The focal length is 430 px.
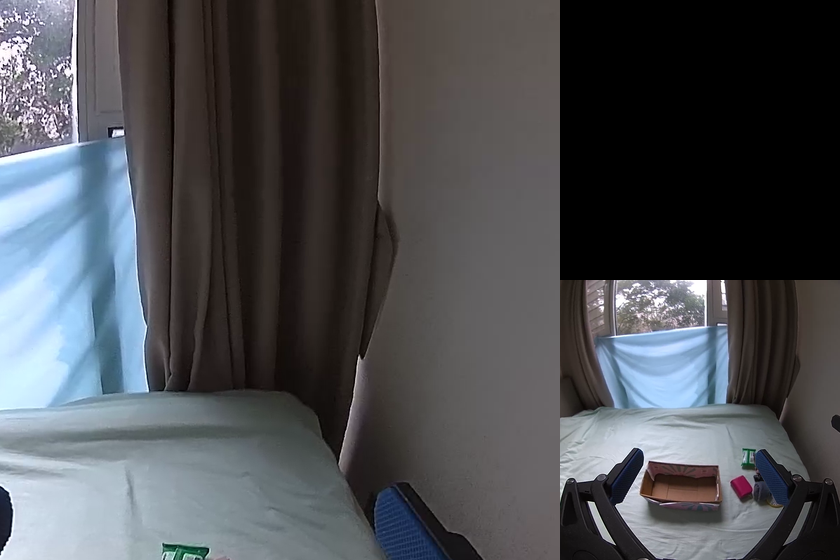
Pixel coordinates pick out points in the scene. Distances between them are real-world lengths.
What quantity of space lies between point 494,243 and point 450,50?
1.191 feet

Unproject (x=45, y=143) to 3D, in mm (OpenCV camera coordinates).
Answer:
(-579, -382, 968)

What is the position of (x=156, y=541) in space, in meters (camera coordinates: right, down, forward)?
(-0.192, 0.427, 0.594)

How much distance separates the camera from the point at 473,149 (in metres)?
0.67

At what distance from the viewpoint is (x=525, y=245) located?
0.58 meters

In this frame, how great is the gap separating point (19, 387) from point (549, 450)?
1296 mm

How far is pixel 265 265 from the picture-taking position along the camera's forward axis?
99.9 cm

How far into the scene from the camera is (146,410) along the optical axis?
87.0 cm

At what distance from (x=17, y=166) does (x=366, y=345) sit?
98.1 cm

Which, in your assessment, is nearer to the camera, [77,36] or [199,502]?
[199,502]

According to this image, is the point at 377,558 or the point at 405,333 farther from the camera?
the point at 405,333

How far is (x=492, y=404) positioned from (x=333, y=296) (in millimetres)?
507

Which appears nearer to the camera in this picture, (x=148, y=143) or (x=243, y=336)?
(x=148, y=143)

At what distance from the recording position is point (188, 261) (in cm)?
88.7

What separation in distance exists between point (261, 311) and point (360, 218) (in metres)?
0.32

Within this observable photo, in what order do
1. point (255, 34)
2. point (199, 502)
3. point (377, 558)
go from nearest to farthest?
point (377, 558)
point (199, 502)
point (255, 34)

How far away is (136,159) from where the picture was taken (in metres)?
0.83

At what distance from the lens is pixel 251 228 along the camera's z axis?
97.4 cm

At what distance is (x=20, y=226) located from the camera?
3.140 feet

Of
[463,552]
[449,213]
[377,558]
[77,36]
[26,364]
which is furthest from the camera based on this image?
[26,364]

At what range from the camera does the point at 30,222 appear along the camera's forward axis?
0.96 metres

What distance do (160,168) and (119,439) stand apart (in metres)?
0.56

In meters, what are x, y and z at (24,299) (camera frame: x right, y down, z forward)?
(-0.673, 0.030, 1.006)
